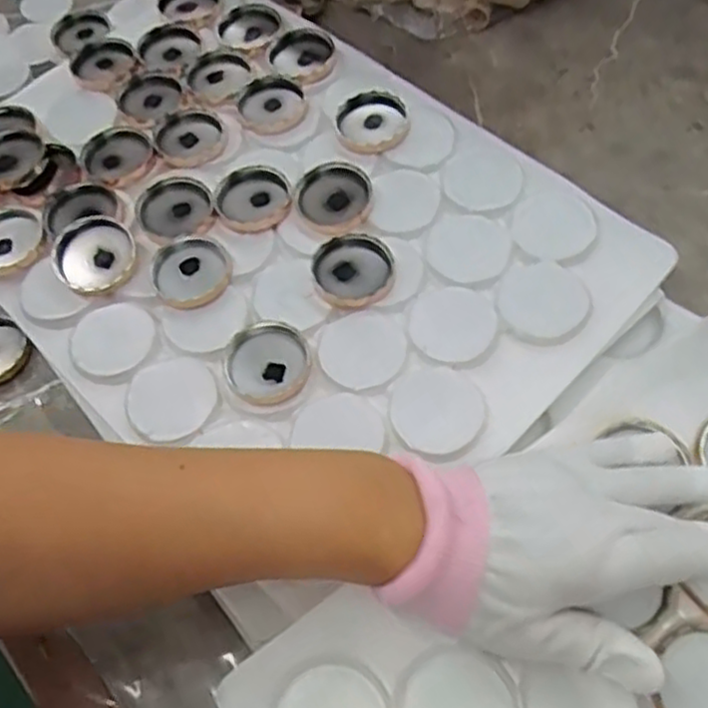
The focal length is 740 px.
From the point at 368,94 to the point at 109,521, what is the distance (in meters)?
0.338

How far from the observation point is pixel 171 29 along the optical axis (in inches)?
22.06

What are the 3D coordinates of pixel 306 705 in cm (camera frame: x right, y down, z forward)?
(-2.1, 15.3, 32.1)

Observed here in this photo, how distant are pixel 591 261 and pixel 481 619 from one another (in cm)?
23.5

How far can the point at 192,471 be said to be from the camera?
301 millimetres

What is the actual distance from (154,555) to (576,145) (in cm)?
38.9

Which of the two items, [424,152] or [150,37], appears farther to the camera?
[150,37]

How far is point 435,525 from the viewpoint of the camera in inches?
11.35

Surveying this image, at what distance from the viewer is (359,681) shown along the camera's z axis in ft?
1.069

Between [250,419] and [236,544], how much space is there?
118mm

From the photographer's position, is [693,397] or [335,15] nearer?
[693,397]

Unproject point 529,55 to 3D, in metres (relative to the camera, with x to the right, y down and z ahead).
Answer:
(0.134, -0.229, 0.566)

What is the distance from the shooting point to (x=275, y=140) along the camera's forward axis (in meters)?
0.501

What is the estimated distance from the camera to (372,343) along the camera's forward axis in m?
0.422

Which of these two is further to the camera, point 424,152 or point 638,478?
point 424,152

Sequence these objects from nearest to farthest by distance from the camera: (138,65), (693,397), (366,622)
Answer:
(366,622), (693,397), (138,65)

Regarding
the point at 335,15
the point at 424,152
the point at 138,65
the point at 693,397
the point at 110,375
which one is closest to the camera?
the point at 693,397

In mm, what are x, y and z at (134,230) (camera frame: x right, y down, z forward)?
(-140, -78, 468)

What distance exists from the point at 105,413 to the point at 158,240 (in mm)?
116

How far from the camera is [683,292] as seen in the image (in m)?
0.452

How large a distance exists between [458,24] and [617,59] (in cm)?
12.4

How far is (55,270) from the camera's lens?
0.452m

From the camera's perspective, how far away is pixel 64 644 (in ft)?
1.240
